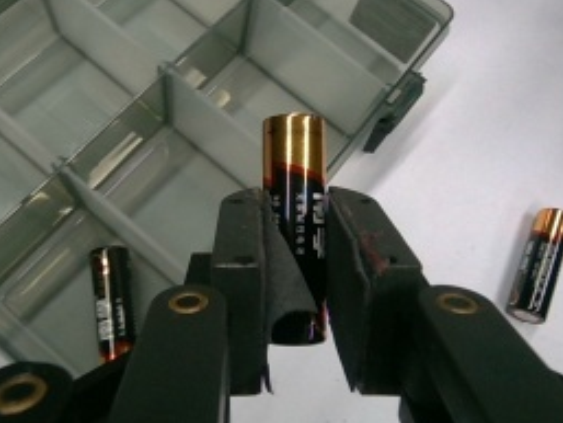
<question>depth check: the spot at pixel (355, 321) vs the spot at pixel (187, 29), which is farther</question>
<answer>It's the spot at pixel (187, 29).</answer>
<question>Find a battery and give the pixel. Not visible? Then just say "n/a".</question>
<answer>(299, 176)</answer>
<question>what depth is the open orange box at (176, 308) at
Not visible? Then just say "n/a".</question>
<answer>n/a</answer>
